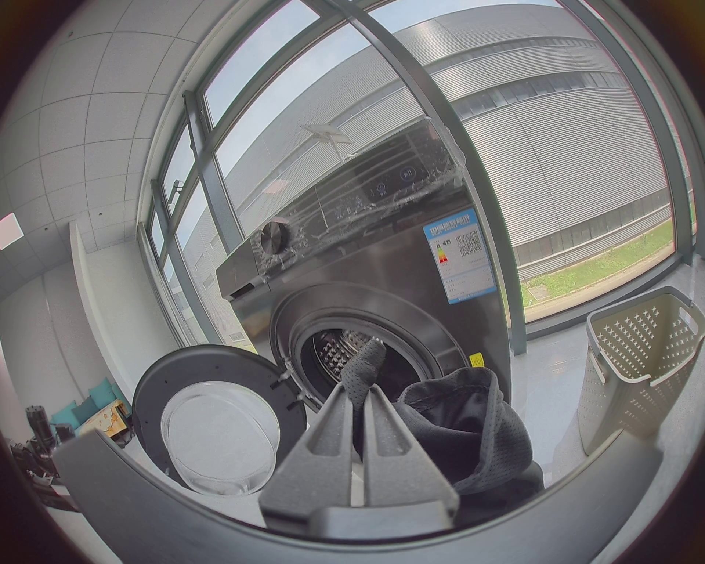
the machine seen at (368, 294) vs the spot at pixel (422, 272) nearer = the spot at pixel (422, 272)
measured depth of the spot at pixel (443, 299) = 9.6 in
deeper of the spot at pixel (208, 278) and the spot at pixel (422, 133) = the spot at pixel (208, 278)
which nearer the spot at pixel (291, 163) vs the spot at pixel (393, 200) = the spot at pixel (393, 200)
distance camera to the spot at pixel (267, 186) = 44.7 in
3D dist the machine seen at (368, 294) to the spot at pixel (208, 278) = 87.8 in
distance the spot at pixel (291, 163) to the spot at pixel (422, 133) = 42.8 in
